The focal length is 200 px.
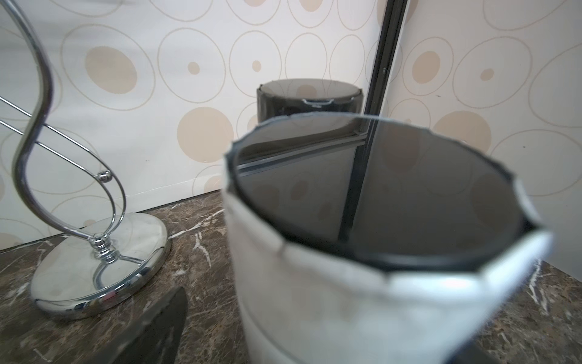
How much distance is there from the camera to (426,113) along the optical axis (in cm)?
45.4

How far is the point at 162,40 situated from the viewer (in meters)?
0.304

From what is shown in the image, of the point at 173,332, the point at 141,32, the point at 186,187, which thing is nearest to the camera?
the point at 173,332

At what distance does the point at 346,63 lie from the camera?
1.529 ft

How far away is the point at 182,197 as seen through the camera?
0.418 metres

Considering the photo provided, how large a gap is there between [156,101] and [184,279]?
0.265 metres

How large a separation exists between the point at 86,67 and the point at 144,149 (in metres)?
0.124

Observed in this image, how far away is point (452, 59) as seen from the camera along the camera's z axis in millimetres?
393

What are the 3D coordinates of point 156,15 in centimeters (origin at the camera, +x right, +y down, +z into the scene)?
(-18.7, -22.2, 28.8)

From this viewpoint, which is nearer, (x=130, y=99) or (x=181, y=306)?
(x=181, y=306)

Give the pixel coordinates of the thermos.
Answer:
(346, 300)

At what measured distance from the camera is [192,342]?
20.8cm

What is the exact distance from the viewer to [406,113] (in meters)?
0.494

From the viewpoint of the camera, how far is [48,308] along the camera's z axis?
0.713 ft

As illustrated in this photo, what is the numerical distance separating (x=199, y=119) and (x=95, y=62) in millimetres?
147

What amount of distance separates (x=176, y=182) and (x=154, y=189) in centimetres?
3.8

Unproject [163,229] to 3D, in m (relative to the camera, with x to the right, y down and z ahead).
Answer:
(-0.189, 0.068, 0.308)
